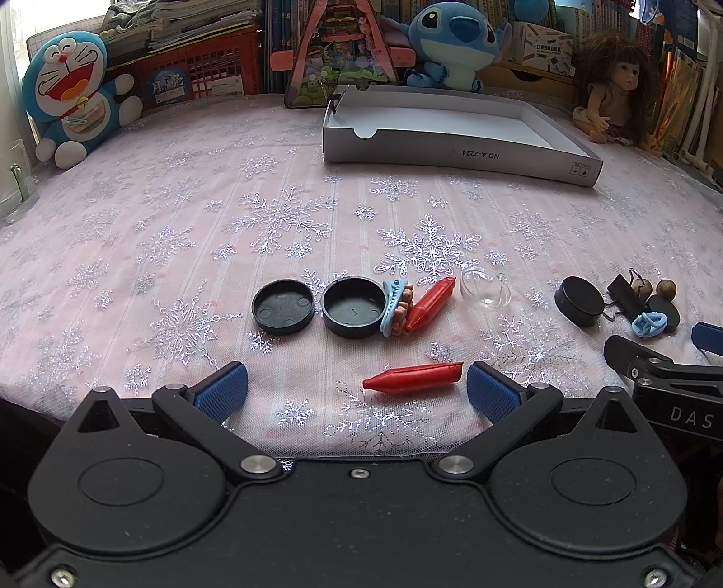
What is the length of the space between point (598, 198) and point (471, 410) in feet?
0.980

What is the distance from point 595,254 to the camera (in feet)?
0.730

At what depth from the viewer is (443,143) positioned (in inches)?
11.14

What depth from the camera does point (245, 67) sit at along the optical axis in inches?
18.97

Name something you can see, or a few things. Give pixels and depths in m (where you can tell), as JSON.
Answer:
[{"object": "glass", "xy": [15, 186]}, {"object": "clear half-sphere", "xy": [485, 287]}, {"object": "blue hair clip", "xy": [392, 305], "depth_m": 0.160}, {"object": "red clip", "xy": [412, 378], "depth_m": 0.139}, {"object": "red crate", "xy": [204, 67], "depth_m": 0.473}]

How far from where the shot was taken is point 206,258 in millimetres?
209

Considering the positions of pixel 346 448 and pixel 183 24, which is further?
pixel 183 24

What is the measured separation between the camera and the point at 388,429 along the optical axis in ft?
0.436

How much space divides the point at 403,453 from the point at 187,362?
0.372 ft

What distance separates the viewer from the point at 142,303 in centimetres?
18.0

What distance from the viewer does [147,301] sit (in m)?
0.180

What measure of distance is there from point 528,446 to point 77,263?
311 mm

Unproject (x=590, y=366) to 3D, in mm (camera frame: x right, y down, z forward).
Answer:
(126, 44, 149)

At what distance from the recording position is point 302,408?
5.52 inches

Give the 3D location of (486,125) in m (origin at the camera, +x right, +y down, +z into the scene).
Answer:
(0.179, -0.224, 0.412)

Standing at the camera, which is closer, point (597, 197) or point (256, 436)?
point (256, 436)

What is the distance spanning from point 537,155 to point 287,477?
0.340 m

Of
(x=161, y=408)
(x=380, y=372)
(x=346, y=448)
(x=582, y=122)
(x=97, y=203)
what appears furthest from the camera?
(x=582, y=122)
